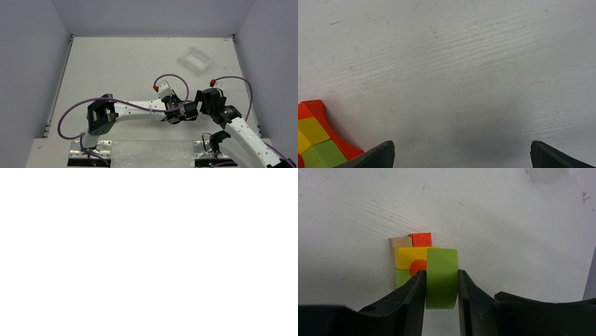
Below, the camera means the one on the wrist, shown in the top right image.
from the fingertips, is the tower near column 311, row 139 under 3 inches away no
